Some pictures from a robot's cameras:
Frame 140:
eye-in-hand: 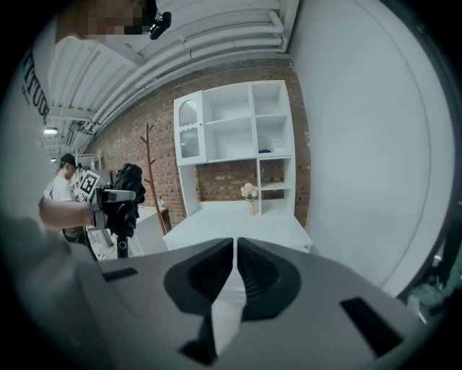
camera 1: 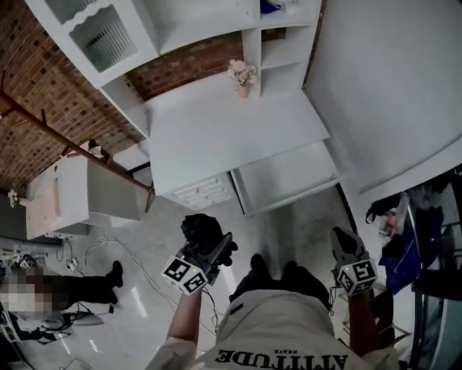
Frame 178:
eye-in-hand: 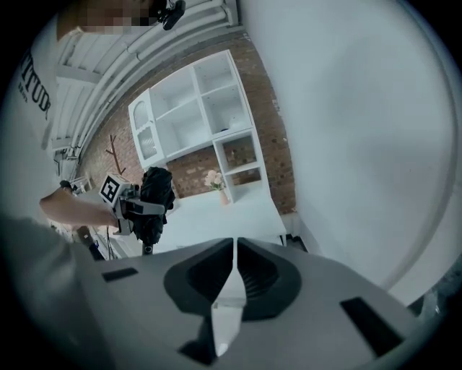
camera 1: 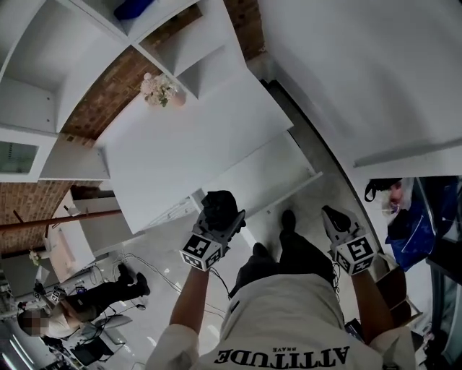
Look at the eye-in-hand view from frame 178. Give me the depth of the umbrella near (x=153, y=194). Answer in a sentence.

The depth of the umbrella near (x=153, y=194) is 23.9 centimetres.

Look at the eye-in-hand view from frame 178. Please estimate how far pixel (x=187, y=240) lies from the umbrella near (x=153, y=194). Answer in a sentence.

Between pixel (x=187, y=240) and the umbrella near (x=153, y=194), the distance is 44.4 centimetres.

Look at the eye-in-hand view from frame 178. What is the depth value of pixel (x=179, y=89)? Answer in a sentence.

The range from the camera to pixel (x=179, y=89) is 75.8 centimetres.

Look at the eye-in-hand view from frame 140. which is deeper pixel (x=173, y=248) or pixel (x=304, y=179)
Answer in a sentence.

Depth comparison of pixel (x=173, y=248) and pixel (x=304, y=179): the farther is pixel (x=304, y=179).

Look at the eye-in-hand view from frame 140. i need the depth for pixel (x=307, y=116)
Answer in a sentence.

The range from the camera to pixel (x=307, y=116) is 93.6 centimetres.

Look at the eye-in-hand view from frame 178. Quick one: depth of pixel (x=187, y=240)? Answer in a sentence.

In camera coordinates, pixel (x=187, y=240) has a depth of 56.3 centimetres.

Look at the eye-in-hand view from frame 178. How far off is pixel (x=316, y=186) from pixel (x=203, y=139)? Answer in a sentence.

Pixel (x=316, y=186) lies at a distance from pixel (x=203, y=139) of about 97.6 centimetres.

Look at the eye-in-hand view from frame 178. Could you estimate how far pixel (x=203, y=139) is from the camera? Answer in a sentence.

From the lens, pixel (x=203, y=139) is about 91.9 centimetres away.

